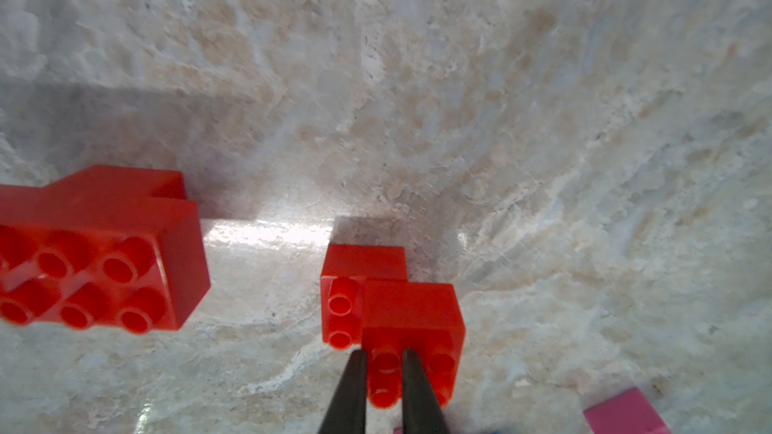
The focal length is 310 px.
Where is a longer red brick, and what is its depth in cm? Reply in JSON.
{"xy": [86, 268], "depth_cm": 8.1}
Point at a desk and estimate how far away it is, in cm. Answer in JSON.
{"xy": [587, 154], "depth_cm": 11.6}
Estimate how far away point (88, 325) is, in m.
0.085
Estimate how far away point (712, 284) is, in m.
0.139
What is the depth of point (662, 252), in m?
0.132
